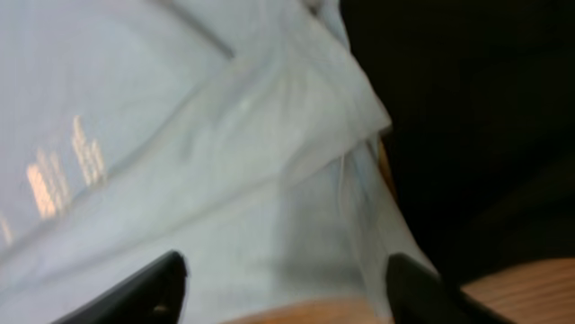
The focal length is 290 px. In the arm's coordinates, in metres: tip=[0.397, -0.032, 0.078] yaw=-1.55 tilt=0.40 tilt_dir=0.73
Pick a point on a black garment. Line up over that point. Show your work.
Black garment: pixel (465, 61)
Spot straight below the gripper: (322, 200)
Gap right in the picture ≈ 0.072 m
Gap up in the picture ≈ 0.079 m
Picture right, in the arm's axes = (cos(yaw), sin(yaw)) = (cos(-1.55), sin(-1.55)) = (0.021, -1.000)
Picture up, in the arm's axes = (-sin(yaw), cos(yaw)) = (1.000, 0.021)
Move = gap right * picture right + gap up * picture up = 0.072 * (0.021, -1.000) + 0.079 * (1.000, 0.021) = (0.081, -0.070) m
New position = tip + move = (0.397, -0.032) + (0.081, -0.070) = (0.478, -0.102) m
Length of the move = sqrt(0.081^2 + (-0.070)^2) = 0.107 m
Already lined up (within 0.02 m)? 0.107 >= 0.02, so no
